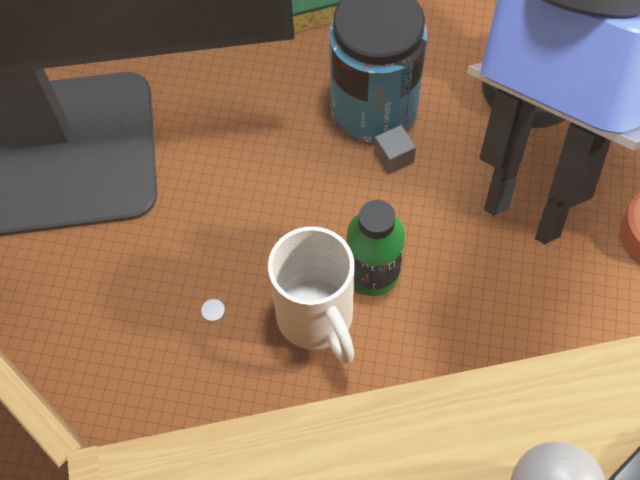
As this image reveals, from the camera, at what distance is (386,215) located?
0.77m

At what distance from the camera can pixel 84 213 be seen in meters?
0.88

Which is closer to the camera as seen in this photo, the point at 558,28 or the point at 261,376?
the point at 558,28

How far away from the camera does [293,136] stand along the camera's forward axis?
0.93 metres

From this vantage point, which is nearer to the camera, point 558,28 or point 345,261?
point 558,28

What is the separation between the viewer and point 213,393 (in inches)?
31.99

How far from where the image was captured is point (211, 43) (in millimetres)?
802

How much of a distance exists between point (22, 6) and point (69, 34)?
0.05 m

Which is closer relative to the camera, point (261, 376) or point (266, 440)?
point (266, 440)

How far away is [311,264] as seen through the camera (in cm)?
82.5

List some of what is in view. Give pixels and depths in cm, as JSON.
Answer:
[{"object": "block", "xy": [394, 149], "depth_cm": 88.7}, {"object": "jar", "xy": [376, 65], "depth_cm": 81.7}]

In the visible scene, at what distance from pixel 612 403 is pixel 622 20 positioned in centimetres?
20.2

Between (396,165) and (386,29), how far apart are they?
0.14 meters

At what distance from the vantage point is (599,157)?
1.803ft

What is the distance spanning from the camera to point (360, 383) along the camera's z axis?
0.81 metres

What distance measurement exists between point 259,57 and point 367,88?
0.18m

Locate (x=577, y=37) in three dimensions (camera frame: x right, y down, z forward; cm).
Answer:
(14.1, -11.1, 51.4)

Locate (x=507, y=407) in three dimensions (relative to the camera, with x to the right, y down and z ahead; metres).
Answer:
(0.093, 0.083, 0.468)
